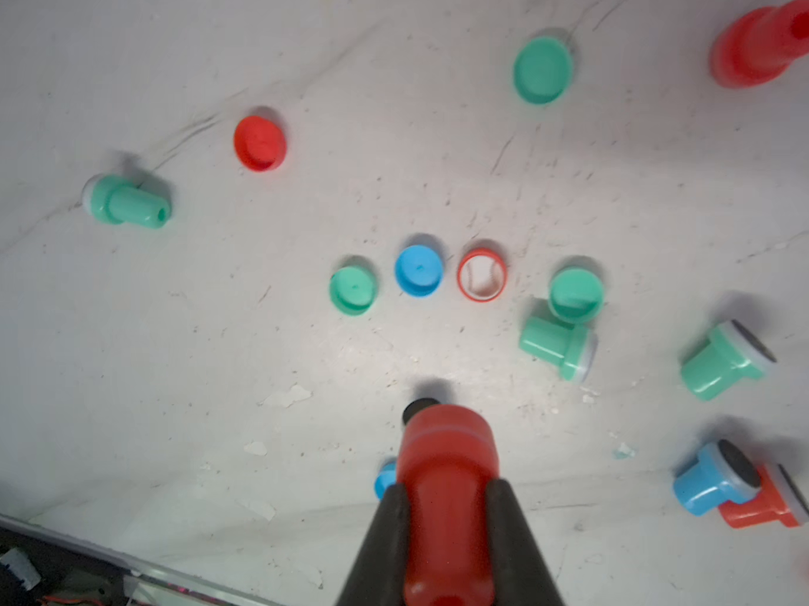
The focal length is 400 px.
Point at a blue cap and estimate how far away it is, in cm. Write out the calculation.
Position in the image: (417, 263)
Opposite edges: (414, 296), (422, 245)
Span in the image = sqrt((422 - 414)**2 + (296 - 245)**2) = 52 px
True span ~ 2.6 cm
Distance from the camera = focal length * true span / span in the image = 400 * 2.6 / 52 = 20.0 cm
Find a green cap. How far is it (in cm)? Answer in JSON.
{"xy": [735, 356], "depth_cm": 18.0}
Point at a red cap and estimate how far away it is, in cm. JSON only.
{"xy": [260, 140], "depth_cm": 21.4}
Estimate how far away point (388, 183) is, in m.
0.209
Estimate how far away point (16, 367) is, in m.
0.289
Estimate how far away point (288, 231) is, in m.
0.225
